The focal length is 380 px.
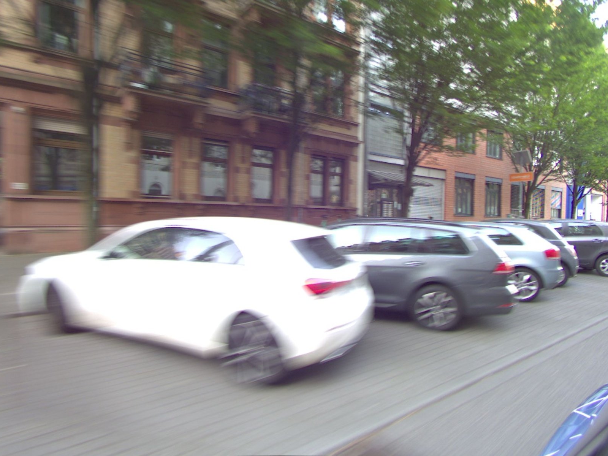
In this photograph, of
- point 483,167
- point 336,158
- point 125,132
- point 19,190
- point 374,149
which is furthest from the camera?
point 483,167

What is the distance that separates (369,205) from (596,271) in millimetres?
11050

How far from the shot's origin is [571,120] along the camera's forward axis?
1707 centimetres

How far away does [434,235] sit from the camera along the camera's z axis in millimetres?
5334

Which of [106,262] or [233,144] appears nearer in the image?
[106,262]

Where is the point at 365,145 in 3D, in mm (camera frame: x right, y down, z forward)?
(2841, -3697, 17665)

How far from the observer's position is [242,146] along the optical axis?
1340 cm

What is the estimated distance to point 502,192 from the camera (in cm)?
2646

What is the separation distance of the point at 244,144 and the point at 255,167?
297cm

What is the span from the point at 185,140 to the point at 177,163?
2.52ft

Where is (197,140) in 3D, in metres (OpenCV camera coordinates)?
(-3.57, -2.81, 12.35)

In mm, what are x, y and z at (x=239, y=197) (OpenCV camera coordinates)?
(-2322, -1057, 13394)

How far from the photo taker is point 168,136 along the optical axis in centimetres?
1197

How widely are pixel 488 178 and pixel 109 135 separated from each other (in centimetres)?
2260

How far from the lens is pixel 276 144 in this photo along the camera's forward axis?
14.5 metres

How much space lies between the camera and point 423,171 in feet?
68.0

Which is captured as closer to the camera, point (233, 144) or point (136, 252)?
point (136, 252)

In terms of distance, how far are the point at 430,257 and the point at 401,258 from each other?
0.38 meters

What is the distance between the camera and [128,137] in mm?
10926

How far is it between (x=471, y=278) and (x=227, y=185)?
983cm

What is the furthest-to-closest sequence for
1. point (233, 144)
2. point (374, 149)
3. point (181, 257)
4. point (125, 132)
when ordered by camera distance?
point (374, 149) > point (233, 144) > point (125, 132) > point (181, 257)

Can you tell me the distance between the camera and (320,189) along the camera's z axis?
62.7 ft

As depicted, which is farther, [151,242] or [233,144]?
[233,144]
